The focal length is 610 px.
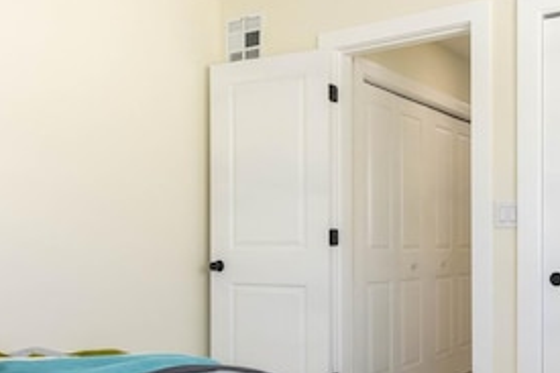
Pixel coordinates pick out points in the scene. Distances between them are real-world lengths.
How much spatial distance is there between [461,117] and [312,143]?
182cm

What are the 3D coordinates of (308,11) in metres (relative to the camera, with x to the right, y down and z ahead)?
(0.18, -0.91, 3.41)

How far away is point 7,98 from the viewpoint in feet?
9.75

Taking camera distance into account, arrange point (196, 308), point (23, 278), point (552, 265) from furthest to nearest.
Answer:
point (196, 308), point (23, 278), point (552, 265)

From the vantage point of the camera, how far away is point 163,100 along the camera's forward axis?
3.54m

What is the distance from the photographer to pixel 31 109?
3036 mm

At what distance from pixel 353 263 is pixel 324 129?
2.37ft

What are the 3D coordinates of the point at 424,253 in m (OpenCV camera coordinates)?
(0.98, 0.45, 4.00)

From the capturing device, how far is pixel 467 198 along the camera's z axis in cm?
461

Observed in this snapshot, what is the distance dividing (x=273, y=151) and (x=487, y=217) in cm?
125

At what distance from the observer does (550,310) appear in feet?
7.87

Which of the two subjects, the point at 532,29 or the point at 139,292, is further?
the point at 139,292

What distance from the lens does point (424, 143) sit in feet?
13.5

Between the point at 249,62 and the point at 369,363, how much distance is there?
181 cm

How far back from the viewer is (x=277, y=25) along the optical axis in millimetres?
3536

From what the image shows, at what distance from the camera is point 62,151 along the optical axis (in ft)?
10.2

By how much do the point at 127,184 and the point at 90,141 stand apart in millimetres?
267

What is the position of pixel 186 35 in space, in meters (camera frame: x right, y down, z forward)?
(-0.47, -0.81, 3.67)

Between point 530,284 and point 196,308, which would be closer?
point 530,284

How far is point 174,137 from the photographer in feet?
11.7

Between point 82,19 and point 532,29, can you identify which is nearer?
point 532,29

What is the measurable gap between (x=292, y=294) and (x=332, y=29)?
1389 millimetres

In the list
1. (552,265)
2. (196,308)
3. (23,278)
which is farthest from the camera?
(196,308)
